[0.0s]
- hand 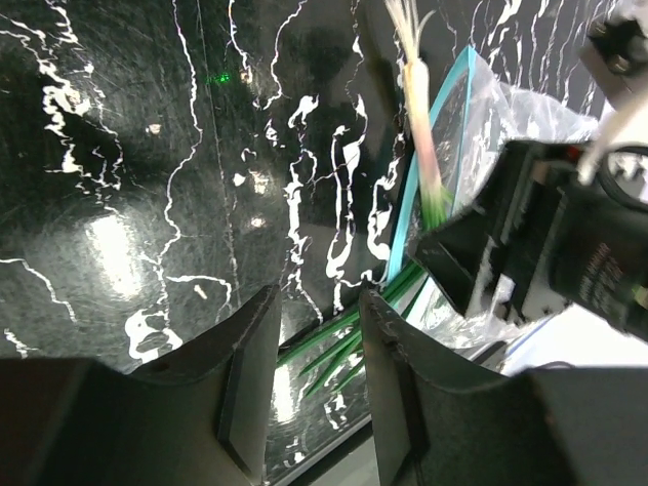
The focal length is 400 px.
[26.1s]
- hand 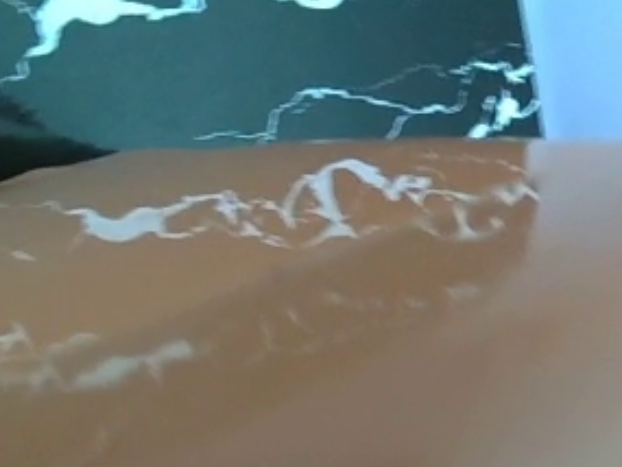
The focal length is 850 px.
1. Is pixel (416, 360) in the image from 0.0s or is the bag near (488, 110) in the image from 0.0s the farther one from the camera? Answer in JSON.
{"value": "bag near (488, 110) in the image from 0.0s"}
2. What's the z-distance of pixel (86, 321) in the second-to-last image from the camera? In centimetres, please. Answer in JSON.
{"value_cm": 19}
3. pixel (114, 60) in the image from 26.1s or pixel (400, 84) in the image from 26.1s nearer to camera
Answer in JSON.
{"value": "pixel (114, 60) in the image from 26.1s"}
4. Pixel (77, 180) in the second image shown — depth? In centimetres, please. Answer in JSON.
{"value_cm": 18}
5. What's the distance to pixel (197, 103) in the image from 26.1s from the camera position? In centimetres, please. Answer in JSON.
{"value_cm": 21}
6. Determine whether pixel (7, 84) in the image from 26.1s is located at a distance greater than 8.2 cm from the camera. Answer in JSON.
{"value": true}
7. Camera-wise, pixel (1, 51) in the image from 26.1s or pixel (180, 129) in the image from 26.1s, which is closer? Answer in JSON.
{"value": "pixel (1, 51) in the image from 26.1s"}
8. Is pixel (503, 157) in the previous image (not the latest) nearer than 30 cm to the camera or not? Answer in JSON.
{"value": true}
